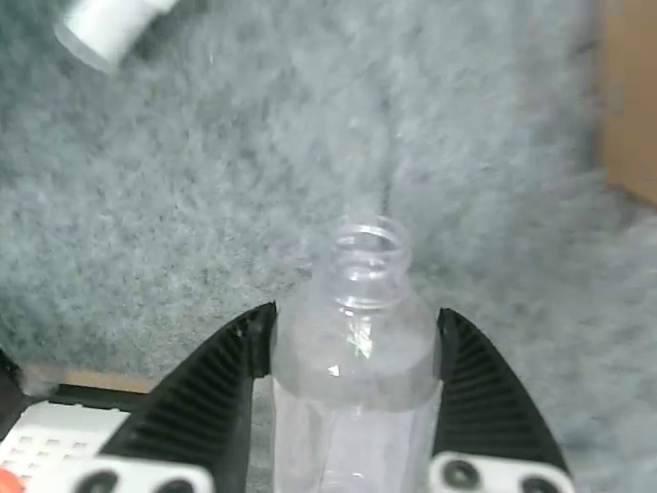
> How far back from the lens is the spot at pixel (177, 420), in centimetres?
8.8 cm
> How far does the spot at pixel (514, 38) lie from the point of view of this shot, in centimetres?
14.5 cm
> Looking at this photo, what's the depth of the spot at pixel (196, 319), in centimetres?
18.3 cm
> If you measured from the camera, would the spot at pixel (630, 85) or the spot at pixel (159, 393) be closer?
the spot at pixel (159, 393)
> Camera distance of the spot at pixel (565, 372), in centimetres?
19.5 cm
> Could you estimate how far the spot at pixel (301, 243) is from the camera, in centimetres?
16.9 cm
